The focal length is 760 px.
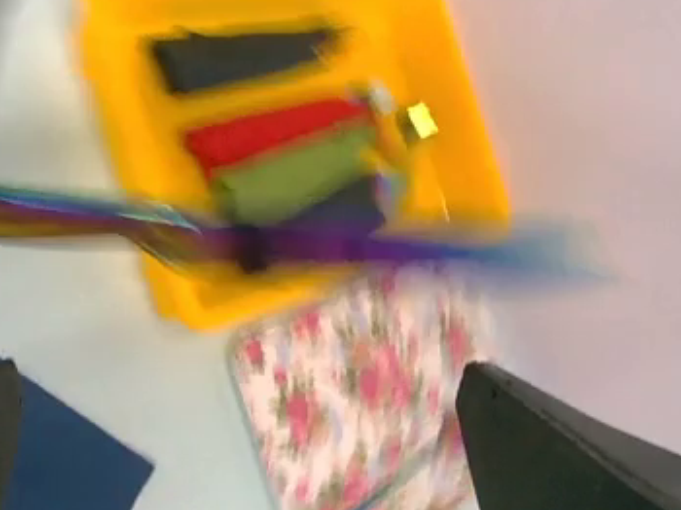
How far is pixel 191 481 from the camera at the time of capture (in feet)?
1.71

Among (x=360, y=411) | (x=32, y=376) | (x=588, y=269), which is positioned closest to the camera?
(x=32, y=376)

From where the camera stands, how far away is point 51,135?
49.5 centimetres

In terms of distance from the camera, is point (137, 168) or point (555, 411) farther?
point (137, 168)

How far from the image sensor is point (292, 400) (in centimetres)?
59.2

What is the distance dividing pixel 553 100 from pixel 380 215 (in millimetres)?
183

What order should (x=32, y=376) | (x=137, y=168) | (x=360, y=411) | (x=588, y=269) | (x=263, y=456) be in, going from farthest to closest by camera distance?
(x=588, y=269), (x=360, y=411), (x=263, y=456), (x=137, y=168), (x=32, y=376)

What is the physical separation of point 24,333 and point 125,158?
0.452 ft

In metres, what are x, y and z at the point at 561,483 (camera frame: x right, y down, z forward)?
(0.029, 0.031, 0.105)

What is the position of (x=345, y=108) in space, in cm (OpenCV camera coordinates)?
(0.2, -12.5, 66.3)

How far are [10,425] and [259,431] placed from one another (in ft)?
1.45

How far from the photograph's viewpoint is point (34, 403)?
0.45 m

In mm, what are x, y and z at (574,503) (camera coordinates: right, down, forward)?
(30, 32, 100)

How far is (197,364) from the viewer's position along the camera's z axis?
54.1cm

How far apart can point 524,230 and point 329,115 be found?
0.22 metres

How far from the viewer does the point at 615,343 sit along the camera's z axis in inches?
27.64

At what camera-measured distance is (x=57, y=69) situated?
506 mm

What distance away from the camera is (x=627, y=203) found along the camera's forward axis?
2.191 ft

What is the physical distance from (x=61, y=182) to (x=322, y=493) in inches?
12.19

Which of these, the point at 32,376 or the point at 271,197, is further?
the point at 271,197

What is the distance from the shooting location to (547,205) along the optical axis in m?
0.72

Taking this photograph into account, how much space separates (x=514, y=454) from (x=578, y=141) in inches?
23.79

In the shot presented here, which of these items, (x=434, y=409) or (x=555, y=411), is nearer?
(x=555, y=411)
